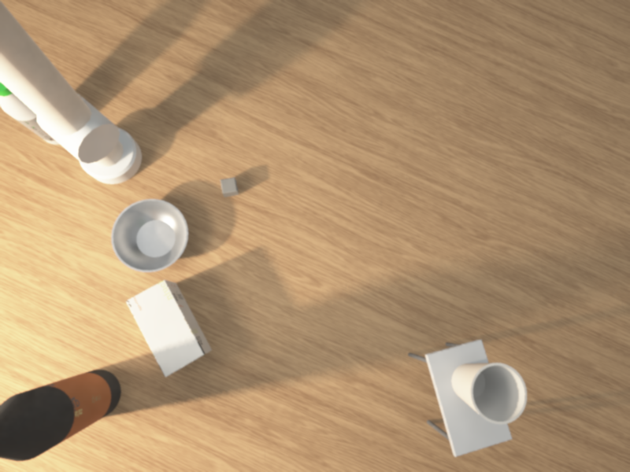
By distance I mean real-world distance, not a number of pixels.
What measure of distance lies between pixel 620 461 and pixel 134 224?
0.93 m

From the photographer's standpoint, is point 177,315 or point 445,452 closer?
point 177,315

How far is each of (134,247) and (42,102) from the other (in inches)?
10.79

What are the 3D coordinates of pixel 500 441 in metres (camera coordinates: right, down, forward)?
(0.261, 0.290, 0.575)

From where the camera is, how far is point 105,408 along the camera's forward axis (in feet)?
1.98

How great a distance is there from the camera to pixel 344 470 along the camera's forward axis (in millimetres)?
664

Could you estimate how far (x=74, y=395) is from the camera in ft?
1.73

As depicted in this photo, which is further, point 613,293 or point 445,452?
point 613,293

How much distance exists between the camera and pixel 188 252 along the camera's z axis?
707mm

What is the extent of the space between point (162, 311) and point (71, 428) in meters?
0.18

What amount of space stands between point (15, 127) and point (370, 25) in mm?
686

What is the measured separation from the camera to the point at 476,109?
2.623 feet

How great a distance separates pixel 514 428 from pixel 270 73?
0.77m

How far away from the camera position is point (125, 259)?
26.36 inches

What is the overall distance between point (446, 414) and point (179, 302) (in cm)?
43.0

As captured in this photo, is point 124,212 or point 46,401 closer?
point 46,401

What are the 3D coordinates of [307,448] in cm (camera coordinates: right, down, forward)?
(-1.2, 34.5, 66.5)

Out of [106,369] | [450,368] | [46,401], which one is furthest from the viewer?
[106,369]

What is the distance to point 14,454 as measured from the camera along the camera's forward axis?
17.22 inches

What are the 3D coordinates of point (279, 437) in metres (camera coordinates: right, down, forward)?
(-0.058, 0.329, 0.665)

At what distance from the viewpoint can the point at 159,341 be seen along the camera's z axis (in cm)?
61.3

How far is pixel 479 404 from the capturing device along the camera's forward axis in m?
0.56

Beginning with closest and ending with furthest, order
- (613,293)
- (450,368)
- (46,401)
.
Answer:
(46,401), (450,368), (613,293)
